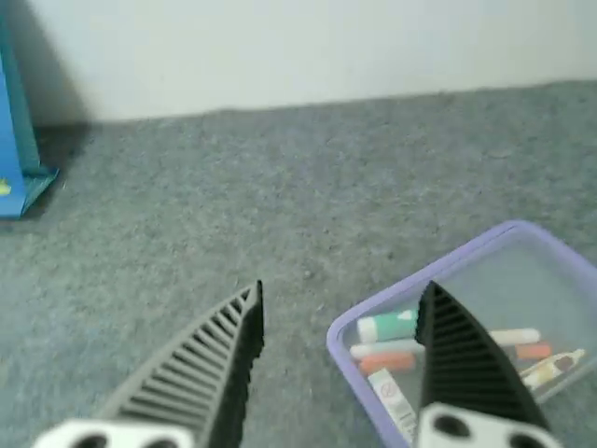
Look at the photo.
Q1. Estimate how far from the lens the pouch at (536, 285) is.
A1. about 14.0 inches

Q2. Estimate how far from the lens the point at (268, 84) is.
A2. about 20.3 inches

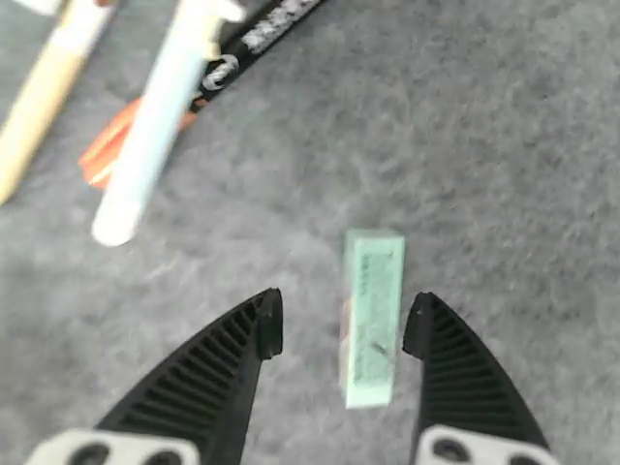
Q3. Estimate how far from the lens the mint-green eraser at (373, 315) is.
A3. about 5.8 inches

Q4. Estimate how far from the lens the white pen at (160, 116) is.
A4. about 5.3 inches

